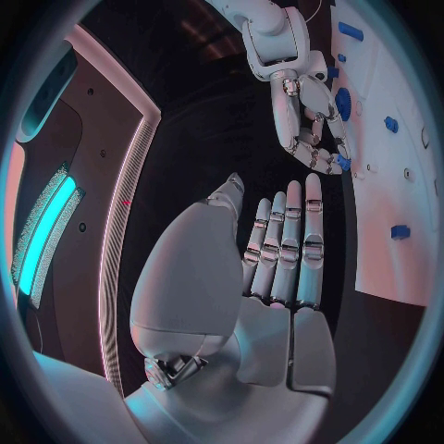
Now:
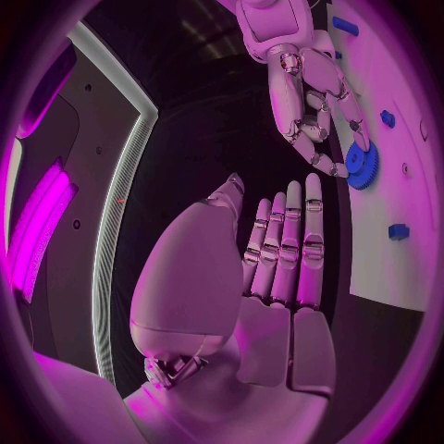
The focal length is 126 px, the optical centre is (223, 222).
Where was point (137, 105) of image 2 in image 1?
[140, 108]
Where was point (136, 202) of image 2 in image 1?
[141, 203]
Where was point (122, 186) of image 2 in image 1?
[127, 188]
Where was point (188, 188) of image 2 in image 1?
[193, 188]
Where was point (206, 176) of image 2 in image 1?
[211, 176]
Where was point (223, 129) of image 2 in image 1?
[226, 129]
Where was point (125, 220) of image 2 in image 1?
[130, 222]
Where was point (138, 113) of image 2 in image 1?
[141, 115]
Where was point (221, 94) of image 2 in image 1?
[223, 94]
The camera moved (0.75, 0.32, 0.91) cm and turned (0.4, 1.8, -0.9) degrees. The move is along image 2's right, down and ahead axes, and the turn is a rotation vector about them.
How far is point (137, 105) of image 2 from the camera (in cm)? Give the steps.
In image 1: (140, 108)
Lens distortion: too large to triangulate
Estimated depth ≈ 110.1 cm
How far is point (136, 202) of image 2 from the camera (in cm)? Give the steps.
In image 1: (141, 203)
Lens distortion: too large to triangulate
Estimated depth ≈ 99.9 cm
